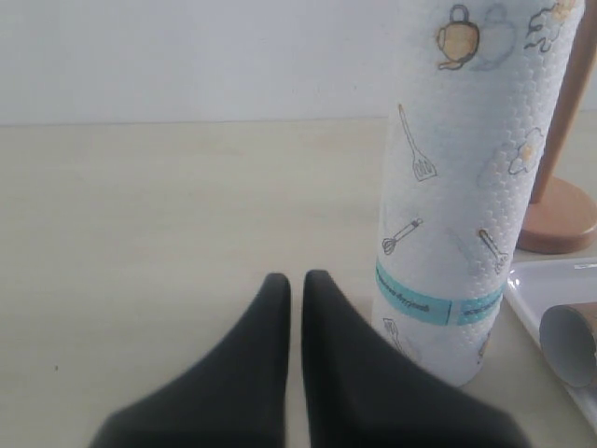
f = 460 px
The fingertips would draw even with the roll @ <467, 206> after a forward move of 111 mm.
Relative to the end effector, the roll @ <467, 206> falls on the right.
